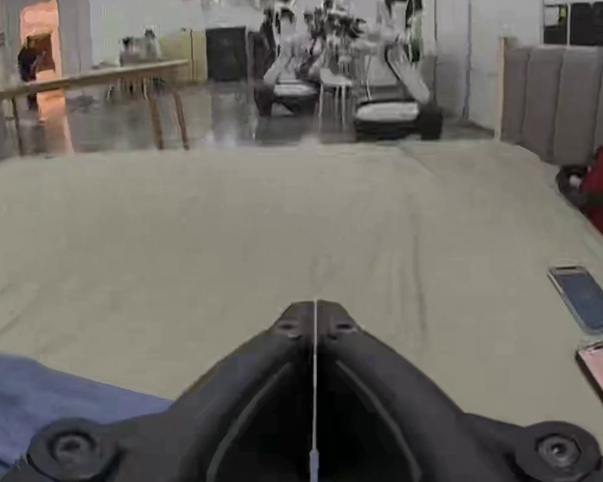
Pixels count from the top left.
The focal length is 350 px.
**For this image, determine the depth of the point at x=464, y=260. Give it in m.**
0.51

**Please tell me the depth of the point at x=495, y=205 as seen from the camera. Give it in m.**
0.66

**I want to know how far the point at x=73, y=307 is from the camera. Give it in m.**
0.44

